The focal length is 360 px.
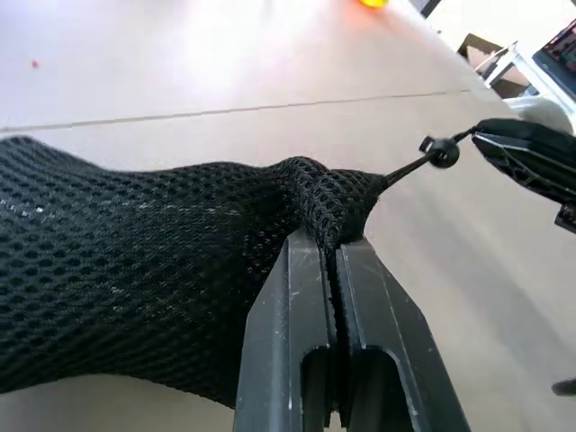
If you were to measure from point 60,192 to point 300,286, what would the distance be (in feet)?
0.276

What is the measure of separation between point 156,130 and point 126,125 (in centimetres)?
1.4

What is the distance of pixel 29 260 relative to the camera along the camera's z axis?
0.091 m

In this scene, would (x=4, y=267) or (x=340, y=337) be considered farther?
(x=4, y=267)

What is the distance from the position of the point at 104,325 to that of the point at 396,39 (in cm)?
45.1

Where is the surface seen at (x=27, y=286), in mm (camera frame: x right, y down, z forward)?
(-66, 18, 88)

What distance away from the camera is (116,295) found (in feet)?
0.277

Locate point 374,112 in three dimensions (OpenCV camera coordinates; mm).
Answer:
(70, -85, 292)

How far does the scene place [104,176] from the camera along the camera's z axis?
0.114 m

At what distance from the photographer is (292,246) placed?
0.076 meters

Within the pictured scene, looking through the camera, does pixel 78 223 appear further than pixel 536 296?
No

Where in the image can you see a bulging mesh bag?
[136,253]

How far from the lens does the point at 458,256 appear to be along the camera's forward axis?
0.773 feet

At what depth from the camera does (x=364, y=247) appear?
0.073 meters

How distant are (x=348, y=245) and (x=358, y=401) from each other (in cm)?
2.9

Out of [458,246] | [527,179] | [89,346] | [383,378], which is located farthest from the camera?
[458,246]

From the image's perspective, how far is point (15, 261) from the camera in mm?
90

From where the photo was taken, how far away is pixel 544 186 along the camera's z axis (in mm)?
172
